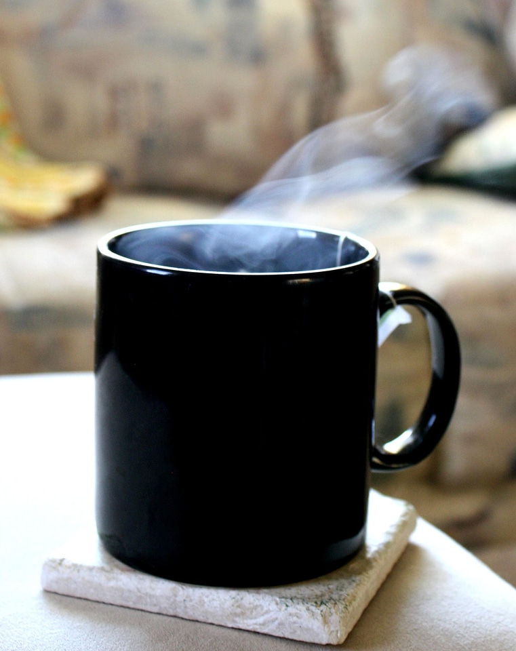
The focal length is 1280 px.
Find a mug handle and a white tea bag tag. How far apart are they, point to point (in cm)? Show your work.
Mug handle: at (439, 381), depth ≈ 41.5 cm
White tea bag tag: at (392, 322), depth ≈ 41.9 cm
Gap across the image ≈ 2.4 cm
Depth gap = 41.9 − 41.5 = 0.4 cm
Total distance = √(gap across the image² + depth gap²) = √(2.4² + 0.4²) = 2.4 cm
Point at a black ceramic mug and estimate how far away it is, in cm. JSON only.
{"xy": [247, 397], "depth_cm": 36.2}
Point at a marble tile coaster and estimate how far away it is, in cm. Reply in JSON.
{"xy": [245, 607], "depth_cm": 37.0}
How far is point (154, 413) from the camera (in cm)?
36.7
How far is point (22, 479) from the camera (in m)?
0.460
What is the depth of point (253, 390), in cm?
36.1
